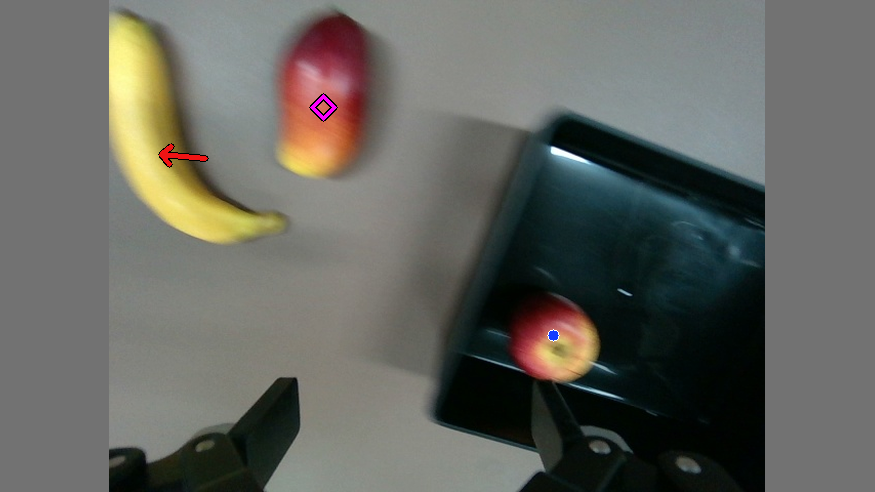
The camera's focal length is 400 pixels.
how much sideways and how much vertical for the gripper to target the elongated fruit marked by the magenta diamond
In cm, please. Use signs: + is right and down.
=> [-7.4, -15.3]
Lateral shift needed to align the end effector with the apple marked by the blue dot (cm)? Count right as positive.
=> +10.3
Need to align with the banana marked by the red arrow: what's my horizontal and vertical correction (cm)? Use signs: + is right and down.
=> [-21.3, -12.5]
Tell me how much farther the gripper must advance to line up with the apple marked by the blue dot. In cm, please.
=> 16.1
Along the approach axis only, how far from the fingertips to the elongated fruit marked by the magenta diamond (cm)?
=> 13.1
